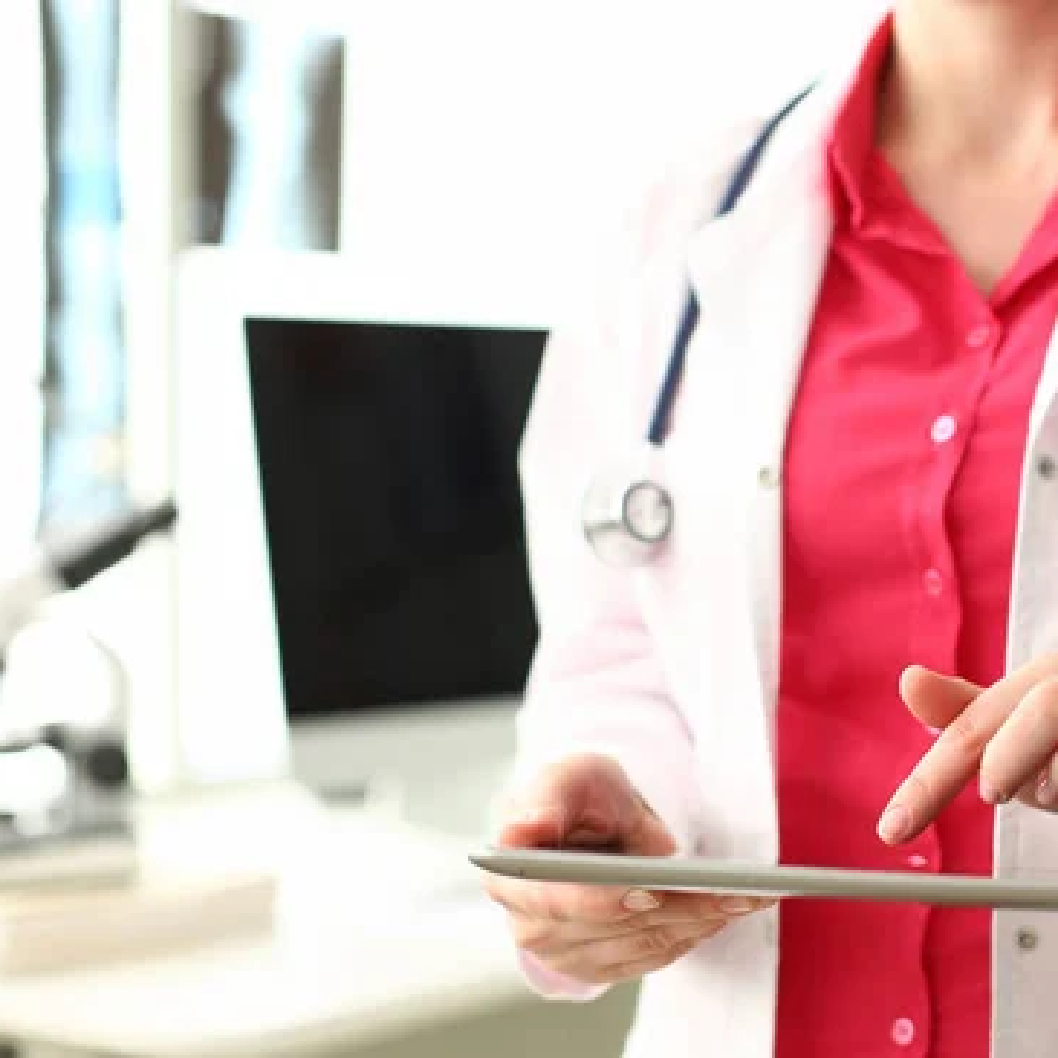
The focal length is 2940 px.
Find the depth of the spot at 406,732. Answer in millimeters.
2006mm
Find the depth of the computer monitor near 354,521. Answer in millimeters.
1978mm
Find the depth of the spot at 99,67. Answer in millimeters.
2295mm
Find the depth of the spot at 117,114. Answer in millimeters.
2311mm
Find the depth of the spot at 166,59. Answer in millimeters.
2334mm
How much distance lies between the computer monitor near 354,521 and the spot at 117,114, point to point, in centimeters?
51.8cm
